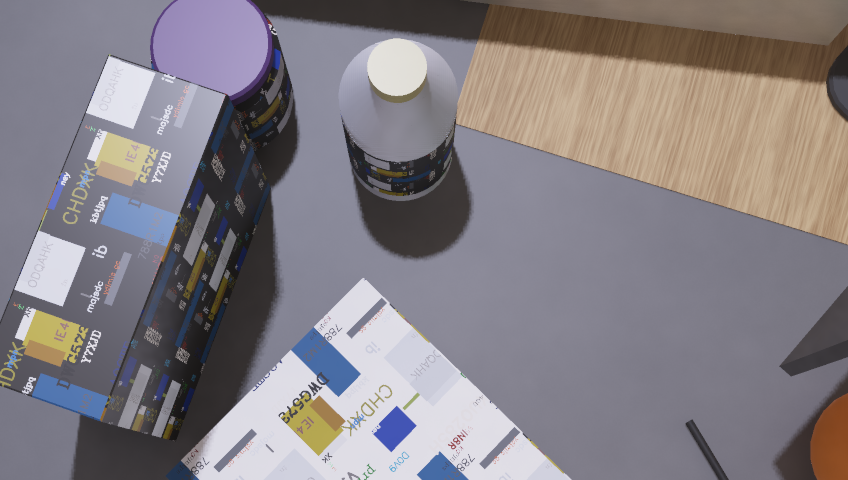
- viewer distance to the bottle at (399,118): 74 centimeters
- the surface at (262,98) camera distance: 80 centimeters
- viewer distance to the box at (135,253): 66 centimeters
- measured distance the bottle at (399,118) to the box at (135,253): 16 centimeters
- range the jar at (228,59) to the surface at (711,266): 32 centimeters
- the jar at (228,59) z-depth: 78 centimeters
- deeper object, the surface at (196,277) vs the surface at (331,44): the surface at (331,44)
